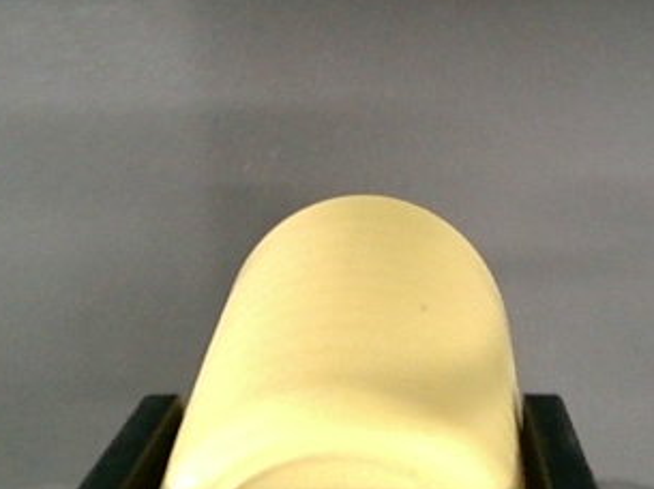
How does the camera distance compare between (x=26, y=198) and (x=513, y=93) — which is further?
(x=26, y=198)

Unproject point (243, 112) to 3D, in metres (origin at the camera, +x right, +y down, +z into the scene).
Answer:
(-0.030, -0.048, 0.301)

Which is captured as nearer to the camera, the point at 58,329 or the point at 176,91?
the point at 176,91

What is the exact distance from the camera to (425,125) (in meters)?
0.294

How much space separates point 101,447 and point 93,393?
0.075 feet

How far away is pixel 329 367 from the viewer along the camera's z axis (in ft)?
0.429

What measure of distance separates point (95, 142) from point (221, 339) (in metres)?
0.173

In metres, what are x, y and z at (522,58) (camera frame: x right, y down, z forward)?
(0.069, -0.065, 0.283)

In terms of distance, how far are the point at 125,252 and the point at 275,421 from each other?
8.28 inches

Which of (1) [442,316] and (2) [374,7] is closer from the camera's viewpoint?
(1) [442,316]

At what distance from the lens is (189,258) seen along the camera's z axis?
0.318m

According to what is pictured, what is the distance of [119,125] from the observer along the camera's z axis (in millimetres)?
307

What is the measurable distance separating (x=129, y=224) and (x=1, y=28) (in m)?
0.085

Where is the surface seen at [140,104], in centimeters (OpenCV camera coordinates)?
(-6.8, -5.2, 30.4)

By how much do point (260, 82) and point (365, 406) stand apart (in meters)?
0.194

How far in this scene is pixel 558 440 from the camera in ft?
0.456

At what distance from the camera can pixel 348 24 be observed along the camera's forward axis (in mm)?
288

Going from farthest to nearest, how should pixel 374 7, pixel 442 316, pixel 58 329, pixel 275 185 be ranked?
pixel 58 329 → pixel 275 185 → pixel 374 7 → pixel 442 316

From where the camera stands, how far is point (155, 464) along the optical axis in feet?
0.483

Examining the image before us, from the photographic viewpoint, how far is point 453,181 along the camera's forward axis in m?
0.298

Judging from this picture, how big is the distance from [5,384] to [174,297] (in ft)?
0.259

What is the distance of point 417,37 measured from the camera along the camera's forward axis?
28.6 cm

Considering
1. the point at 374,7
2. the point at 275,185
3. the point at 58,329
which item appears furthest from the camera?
the point at 58,329
